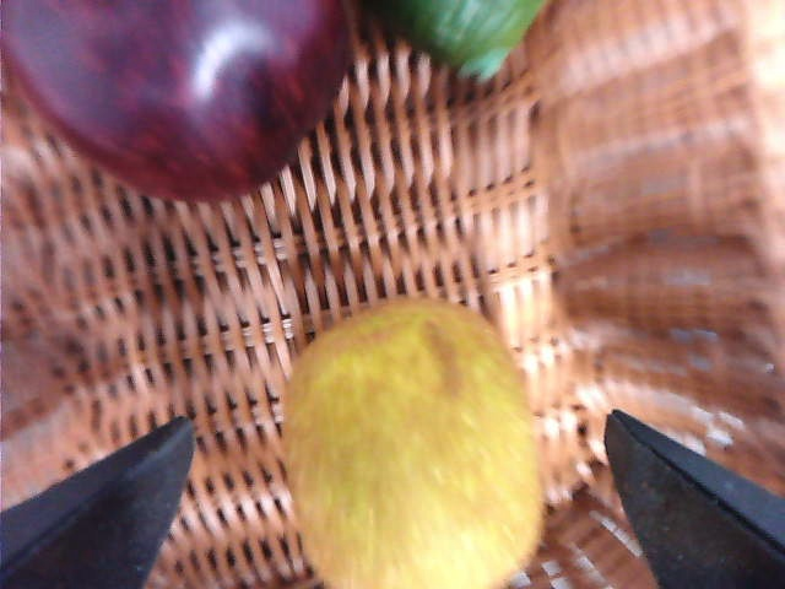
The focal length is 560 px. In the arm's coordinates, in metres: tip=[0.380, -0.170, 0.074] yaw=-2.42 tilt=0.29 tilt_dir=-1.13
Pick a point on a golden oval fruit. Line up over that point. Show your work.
Golden oval fruit: at (410, 448)
Where the gripper would land: (406, 428)
Offset right in the image ≈ -0.001 m
Offset up in the image ≈ 0.001 m
Image right, in the arm's axes = (cos(yaw), sin(yaw)) = (cos(-2.42), sin(-2.42)) = (-0.751, -0.661)
Image up, in the arm's axes = (-sin(yaw), cos(yaw)) = (0.661, -0.751)
Move = offset right · image right + offset up · image up = -0.001 · (-0.751, -0.661) + 0.001 · (0.661, -0.751) = (0.001, 0.000) m
Target = tip + move = (0.380, -0.170) + (0.001, 0.000) = (0.381, -0.170) m
Distance to move = √(0.001² + 0.000²) = 0.001 m
Lined up before the move (within 0.02 m)? 0.001 < 0.02, so yes
